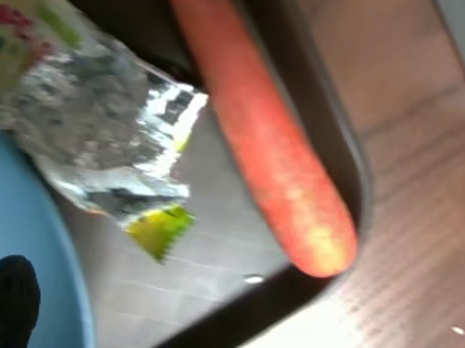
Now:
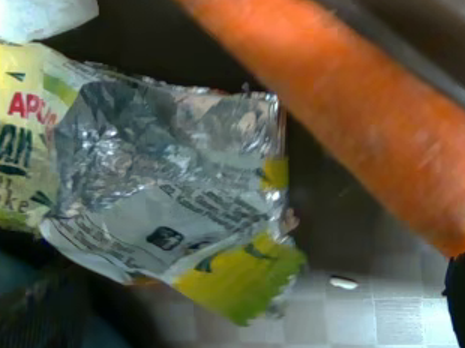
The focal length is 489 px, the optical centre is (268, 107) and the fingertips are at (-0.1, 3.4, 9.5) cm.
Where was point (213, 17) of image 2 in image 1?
[197, 26]
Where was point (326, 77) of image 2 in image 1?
[247, 90]
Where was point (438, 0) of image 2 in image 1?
[315, 69]
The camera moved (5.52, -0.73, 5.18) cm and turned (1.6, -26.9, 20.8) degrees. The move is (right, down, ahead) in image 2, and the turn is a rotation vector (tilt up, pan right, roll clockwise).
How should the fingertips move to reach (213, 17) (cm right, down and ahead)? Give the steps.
Same point in image 1: (197, 26)
Lens distortion: small
With the camera's turn undone = (197, 26) rotated by (-1.6, 26.9, -20.8) degrees = (404, 26)
Shift in x = 404 − 213 = 191 px
Pixels from centre = 404 − 268 = 136 px
Depth = (focal length × move right − pixels from centre × move ahead) ÷ shift = (489 × 5.52 − 136 × 5.18) ÷ 191 = (2699.28 − 704.48) ÷ 191 = 1994.8 ÷ 191 = 10.4 cm
Right of the camera = (x − centre x) × depth ÷ focal length = (213 − 268) × 10.4 ÷ 489 = -1.2 cm
Down from the camera = (y − centre y) × depth ÷ focal length = (17 − 107) × 10.4 ÷ 489 = -1.9 cm
From the fingertips = (right, down, depth) − fingertips = (-1.2, -1.9, 10.4) − (-0.1, 3.4, 9.5) = (-1.1, -5.3, 0.9) cm
Between the fingers? no
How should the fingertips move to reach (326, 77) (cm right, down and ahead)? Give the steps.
Same point in image 1: (247, 90)
Lens distortion: small
With the camera's turn undone = (247, 90) rotated by (-1.6, 26.9, -20.8) degrees = (482, 67)
Shift in x = 482 − 326 = 156 px
Pixels from centre = 482 − 268 = 214 px
Depth = (focal length × move right − pixels from centre × move ahead) ÷ shift = (489 × 5.52 − 214 × 5.18) ÷ 156 = (2699.28 − 1108.52) ÷ 156 = 1590.76 ÷ 156 = 10.2 cm
Right of the camera = (x − centre x) × depth ÷ focal length = (326 − 268) × 10.2 ÷ 489 = 1.2 cm
Down from the camera = (y − centre y) × depth ÷ focal length = (77 − 107) × 10.2 ÷ 489 = -0.6 cm
From the fingertips = (right, down, depth) − fingertips = (1.2, -0.6, 10.2) − (-0.1, 3.4, 9.5) = (1.3, -4.0, 0.7) cm
Between the fingers? no
